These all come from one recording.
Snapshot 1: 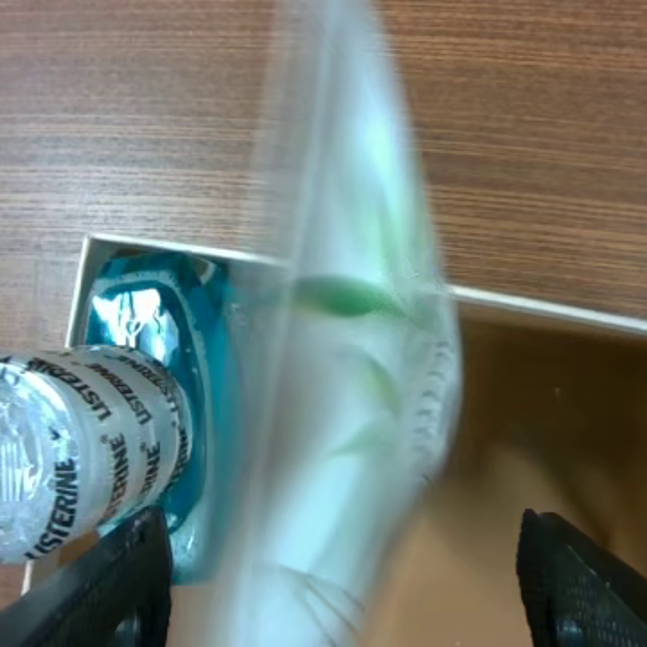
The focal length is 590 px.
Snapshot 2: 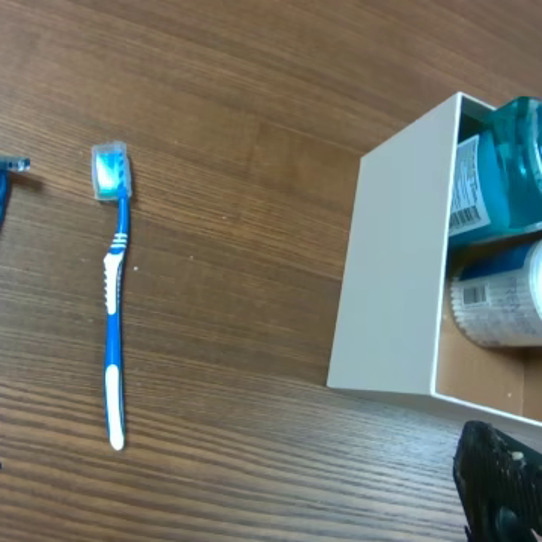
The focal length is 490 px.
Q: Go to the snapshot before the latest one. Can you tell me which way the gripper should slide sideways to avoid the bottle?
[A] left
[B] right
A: [B]
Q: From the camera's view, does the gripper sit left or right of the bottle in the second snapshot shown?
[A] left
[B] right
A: [A]
